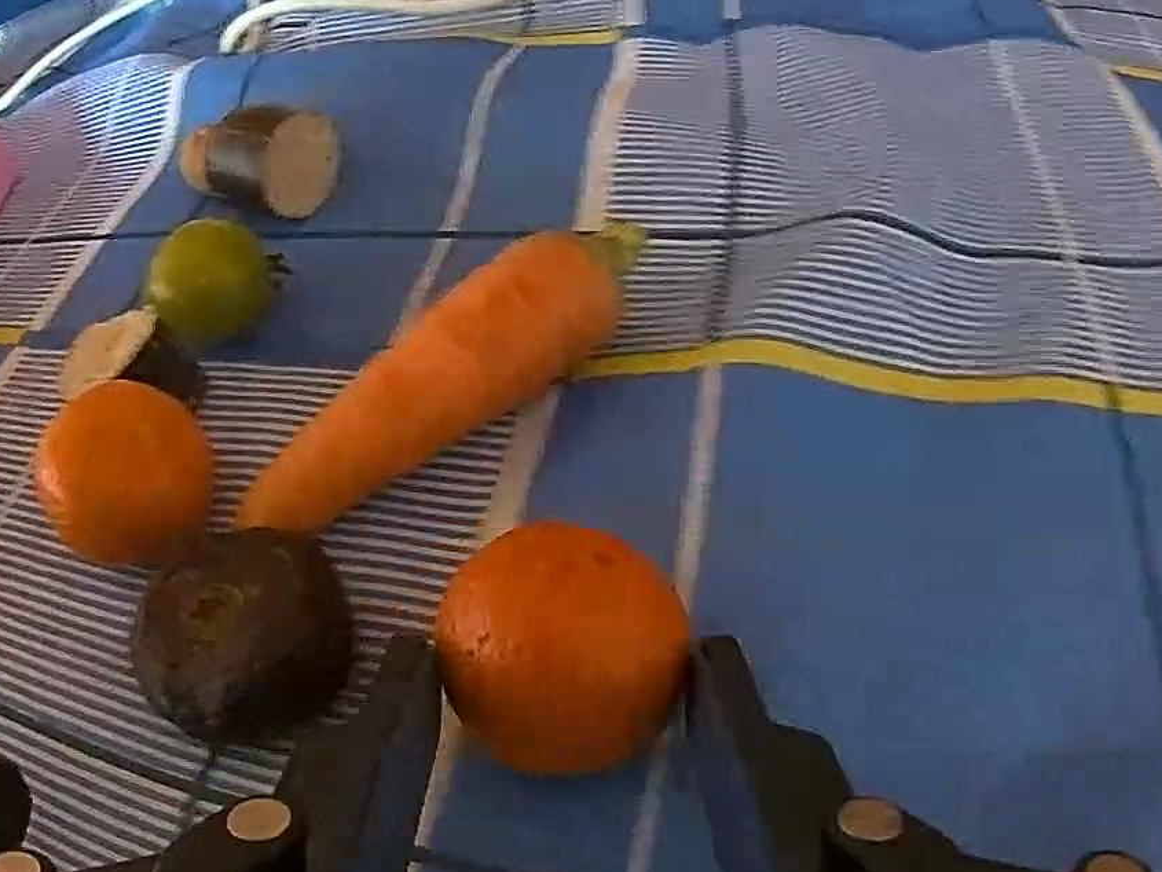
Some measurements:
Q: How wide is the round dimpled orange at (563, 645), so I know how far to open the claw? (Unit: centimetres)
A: 4
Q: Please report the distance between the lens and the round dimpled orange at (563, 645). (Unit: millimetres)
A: 109
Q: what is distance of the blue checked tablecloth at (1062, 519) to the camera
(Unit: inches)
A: 6
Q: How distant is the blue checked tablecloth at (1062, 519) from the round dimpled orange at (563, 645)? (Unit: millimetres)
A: 103
